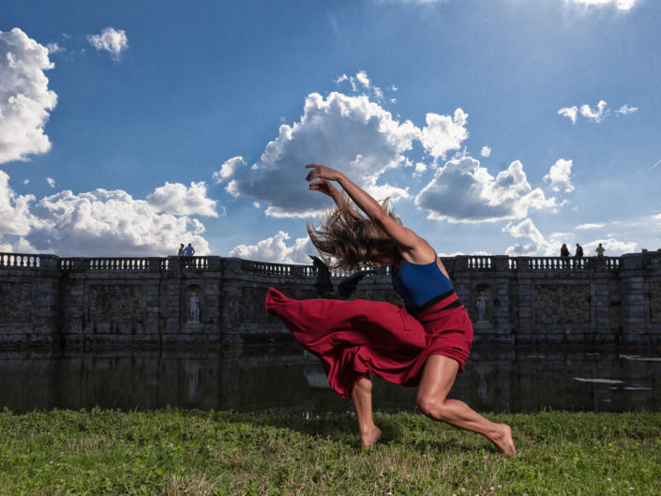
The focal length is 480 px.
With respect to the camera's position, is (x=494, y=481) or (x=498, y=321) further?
(x=498, y=321)

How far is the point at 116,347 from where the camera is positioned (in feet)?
64.0

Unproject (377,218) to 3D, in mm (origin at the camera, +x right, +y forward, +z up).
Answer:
(320, 3246, 198)

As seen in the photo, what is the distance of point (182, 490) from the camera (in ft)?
8.87

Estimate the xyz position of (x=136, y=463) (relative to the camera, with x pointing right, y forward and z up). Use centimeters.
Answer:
(-131, 320, -145)

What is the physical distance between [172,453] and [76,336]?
20208 millimetres

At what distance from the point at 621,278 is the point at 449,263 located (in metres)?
7.99

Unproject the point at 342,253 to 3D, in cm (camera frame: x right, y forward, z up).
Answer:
(10, 375, -4)

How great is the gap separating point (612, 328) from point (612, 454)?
2112cm

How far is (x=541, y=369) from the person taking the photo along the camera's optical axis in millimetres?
12188

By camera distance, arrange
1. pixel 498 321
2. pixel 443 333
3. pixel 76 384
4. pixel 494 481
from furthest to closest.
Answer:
pixel 498 321
pixel 76 384
pixel 443 333
pixel 494 481

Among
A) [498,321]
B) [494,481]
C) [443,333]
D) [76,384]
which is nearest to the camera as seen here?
[494,481]

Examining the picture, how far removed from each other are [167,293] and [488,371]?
14325 millimetres

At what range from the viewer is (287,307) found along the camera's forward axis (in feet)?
12.3

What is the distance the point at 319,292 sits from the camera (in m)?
12.9

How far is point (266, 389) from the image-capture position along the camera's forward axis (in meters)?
8.82

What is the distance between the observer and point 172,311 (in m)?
20.7

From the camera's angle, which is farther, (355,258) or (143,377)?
(143,377)

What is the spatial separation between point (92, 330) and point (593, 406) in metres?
20.1

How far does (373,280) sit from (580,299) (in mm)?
9625

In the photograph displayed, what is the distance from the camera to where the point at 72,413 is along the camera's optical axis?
18.2ft

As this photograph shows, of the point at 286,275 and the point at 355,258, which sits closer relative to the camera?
the point at 355,258

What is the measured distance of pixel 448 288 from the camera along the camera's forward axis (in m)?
3.54
